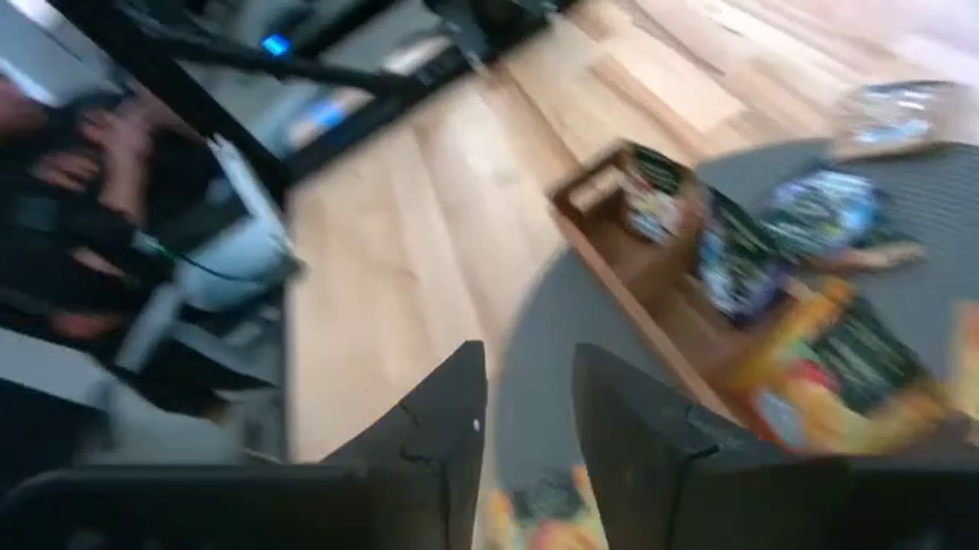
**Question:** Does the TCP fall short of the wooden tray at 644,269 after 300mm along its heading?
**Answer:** nope

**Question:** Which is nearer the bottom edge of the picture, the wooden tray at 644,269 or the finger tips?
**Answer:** the finger tips

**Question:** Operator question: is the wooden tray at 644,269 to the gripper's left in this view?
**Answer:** nope

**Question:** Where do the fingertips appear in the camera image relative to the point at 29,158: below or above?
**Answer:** below

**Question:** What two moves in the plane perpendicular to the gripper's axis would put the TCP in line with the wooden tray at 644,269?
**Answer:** right 87mm, down 46mm

